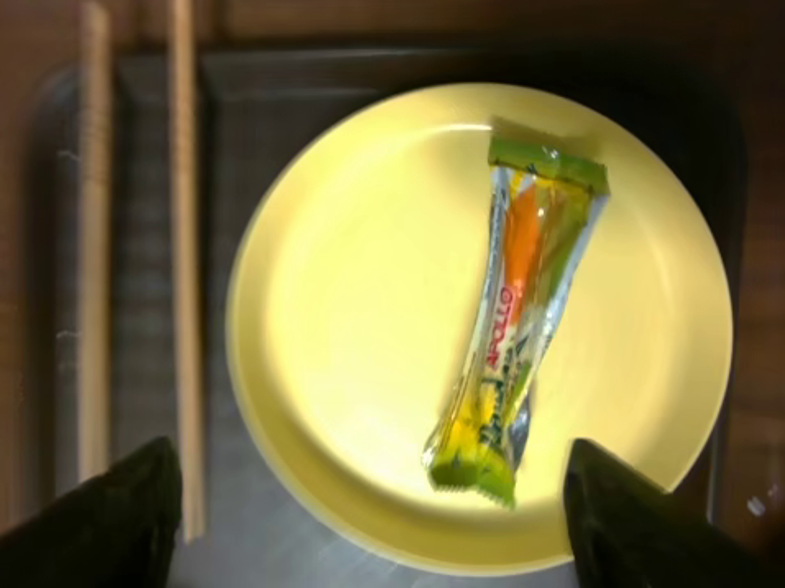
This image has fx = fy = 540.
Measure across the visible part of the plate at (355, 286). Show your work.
True span ≈ 18.7 cm
Edges: (271, 466), (681, 185)
Span in pixels = √((681 - 271)² + (466 - 185)²) = 497 px
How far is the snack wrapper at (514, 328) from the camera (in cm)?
20.6
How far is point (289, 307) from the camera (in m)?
0.229
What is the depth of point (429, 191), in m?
0.216
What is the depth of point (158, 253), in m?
0.244
